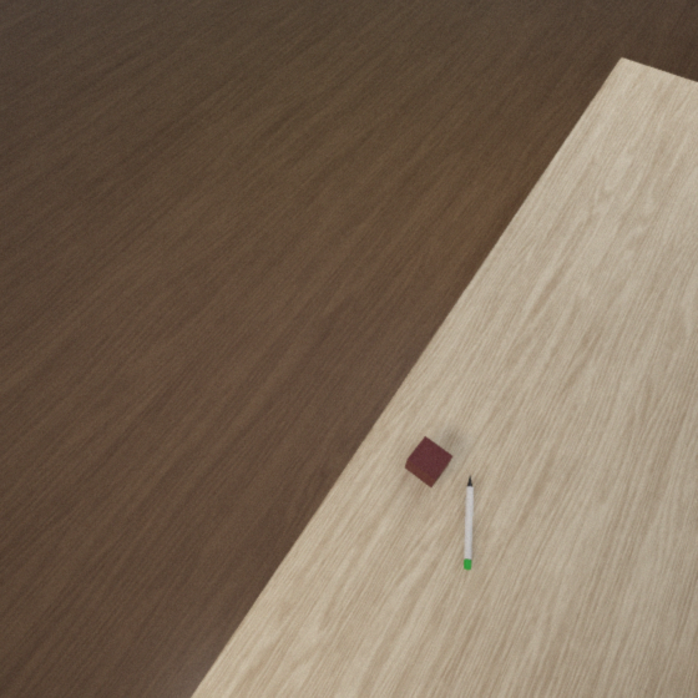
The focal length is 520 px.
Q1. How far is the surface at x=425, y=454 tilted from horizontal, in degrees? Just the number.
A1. 0

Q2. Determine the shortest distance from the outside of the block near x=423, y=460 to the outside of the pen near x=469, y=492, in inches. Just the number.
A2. 1.1

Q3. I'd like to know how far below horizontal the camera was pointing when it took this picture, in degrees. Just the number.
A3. 59

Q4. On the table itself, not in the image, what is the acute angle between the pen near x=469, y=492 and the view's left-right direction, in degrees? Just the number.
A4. 82

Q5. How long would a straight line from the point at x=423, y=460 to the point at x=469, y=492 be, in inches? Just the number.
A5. 2.6

